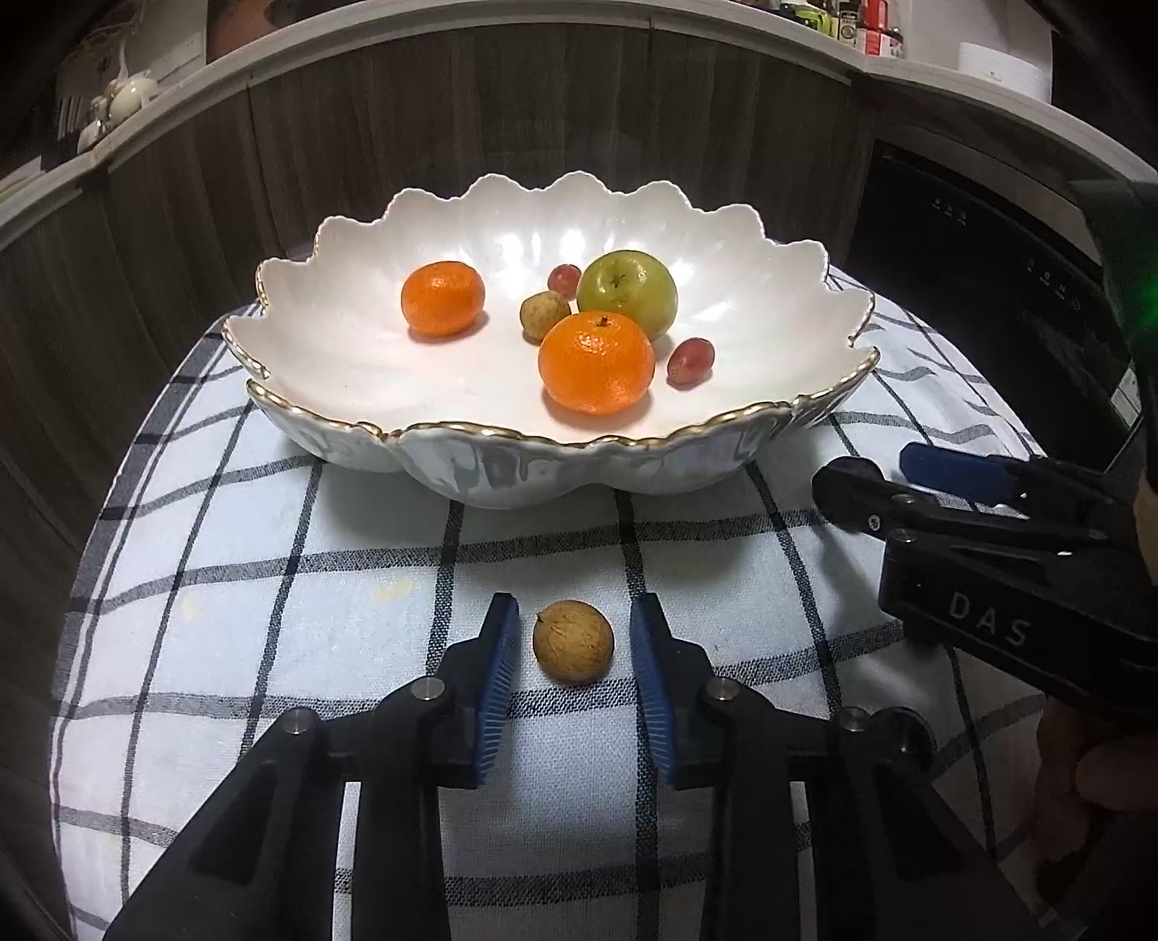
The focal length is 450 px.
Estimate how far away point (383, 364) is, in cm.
20.1
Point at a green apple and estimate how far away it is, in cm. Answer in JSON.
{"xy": [627, 294], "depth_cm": 18.0}
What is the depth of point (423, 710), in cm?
7.2
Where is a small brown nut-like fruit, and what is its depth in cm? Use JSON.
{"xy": [573, 641], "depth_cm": 10.9}
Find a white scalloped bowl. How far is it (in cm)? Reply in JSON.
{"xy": [796, 290], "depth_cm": 19.2}
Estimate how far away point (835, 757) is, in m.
0.058
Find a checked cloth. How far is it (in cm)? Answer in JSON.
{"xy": [216, 580], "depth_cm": 12.9}
